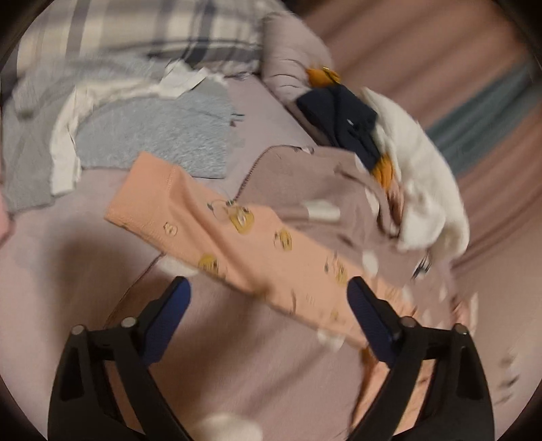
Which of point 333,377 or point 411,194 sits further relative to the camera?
point 411,194

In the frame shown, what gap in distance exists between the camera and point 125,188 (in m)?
0.147

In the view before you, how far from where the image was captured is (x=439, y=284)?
0.518 m

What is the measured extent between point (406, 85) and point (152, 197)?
1.309 metres

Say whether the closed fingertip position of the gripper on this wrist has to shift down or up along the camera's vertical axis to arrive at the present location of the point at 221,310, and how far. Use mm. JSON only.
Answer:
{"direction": "down", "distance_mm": 34}

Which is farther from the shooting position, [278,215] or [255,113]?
[255,113]

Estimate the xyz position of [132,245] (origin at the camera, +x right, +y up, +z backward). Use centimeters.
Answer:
(-10.6, -1.7, -13.3)

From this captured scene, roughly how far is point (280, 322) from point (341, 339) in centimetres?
9.8

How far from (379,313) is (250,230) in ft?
0.488

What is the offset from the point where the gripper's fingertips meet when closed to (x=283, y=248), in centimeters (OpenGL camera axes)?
(1.3, 0.7, -9.5)

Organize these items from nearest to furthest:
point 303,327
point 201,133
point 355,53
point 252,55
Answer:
point 303,327 < point 201,133 < point 252,55 < point 355,53

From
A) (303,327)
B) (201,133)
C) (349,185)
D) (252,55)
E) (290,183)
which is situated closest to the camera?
(303,327)

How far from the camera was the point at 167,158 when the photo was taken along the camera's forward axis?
0.599 ft

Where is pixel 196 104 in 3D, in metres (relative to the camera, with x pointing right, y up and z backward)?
(-0.099, 0.154, -0.228)

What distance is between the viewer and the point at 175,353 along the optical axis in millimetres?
112

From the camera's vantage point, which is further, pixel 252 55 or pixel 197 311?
pixel 252 55

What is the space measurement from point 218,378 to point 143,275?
0.094 m

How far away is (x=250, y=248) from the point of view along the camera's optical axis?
19.6 centimetres

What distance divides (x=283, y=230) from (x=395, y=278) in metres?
0.333

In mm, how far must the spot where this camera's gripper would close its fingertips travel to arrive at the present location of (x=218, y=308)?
57

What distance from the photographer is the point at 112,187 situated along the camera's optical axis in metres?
0.138

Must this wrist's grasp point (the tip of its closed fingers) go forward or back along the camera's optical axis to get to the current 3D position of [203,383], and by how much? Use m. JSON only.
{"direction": "back", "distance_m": 0.021}

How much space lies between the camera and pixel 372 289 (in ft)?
1.038

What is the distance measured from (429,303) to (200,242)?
697 mm

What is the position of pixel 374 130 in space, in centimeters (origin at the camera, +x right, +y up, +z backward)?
(27.3, 24.5, -46.5)

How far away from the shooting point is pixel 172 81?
21.2 cm

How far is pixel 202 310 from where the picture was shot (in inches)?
5.59
